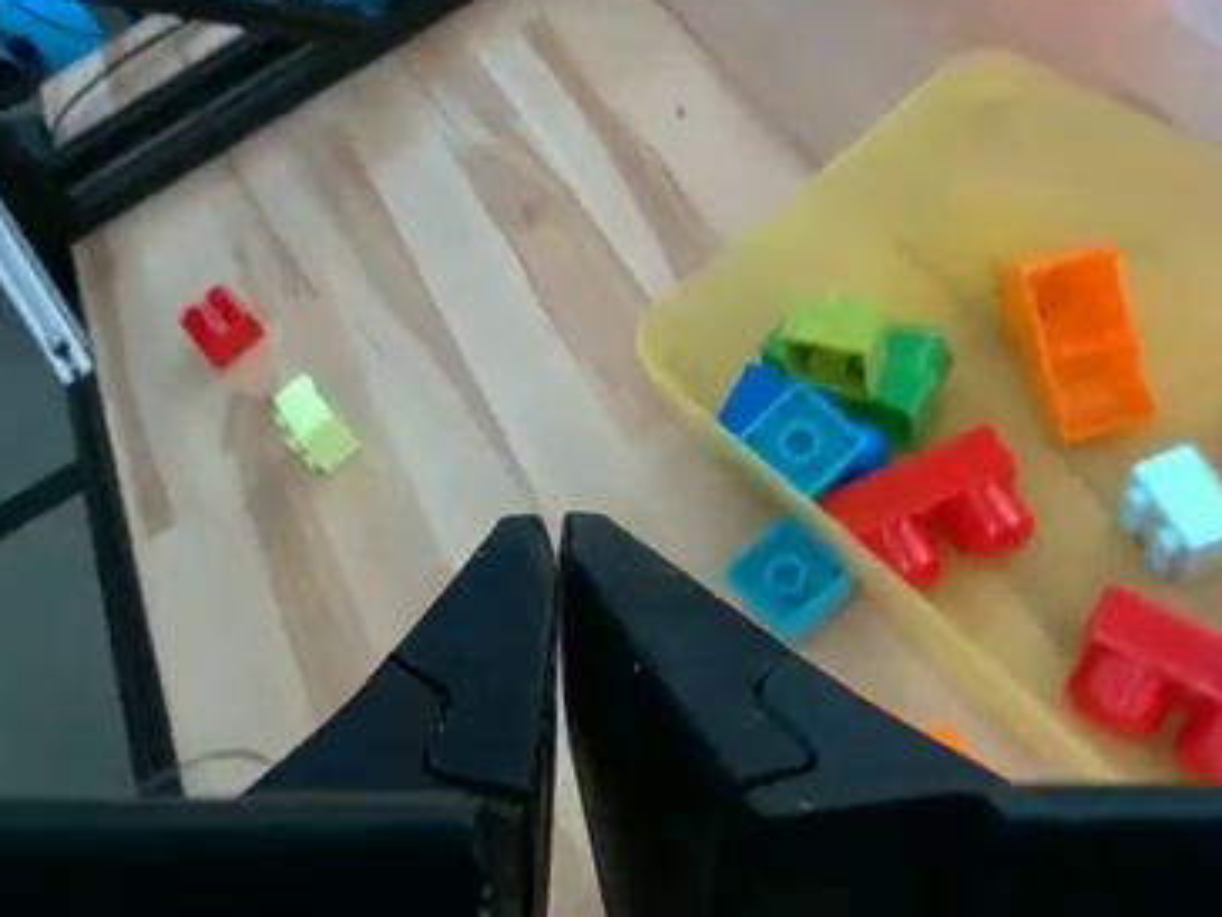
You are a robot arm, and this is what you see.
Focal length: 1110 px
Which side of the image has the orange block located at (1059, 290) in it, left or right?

right

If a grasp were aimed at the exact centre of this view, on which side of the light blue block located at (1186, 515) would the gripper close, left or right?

left

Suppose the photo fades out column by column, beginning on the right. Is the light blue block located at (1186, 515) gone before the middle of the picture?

yes

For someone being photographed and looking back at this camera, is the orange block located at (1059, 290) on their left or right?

left

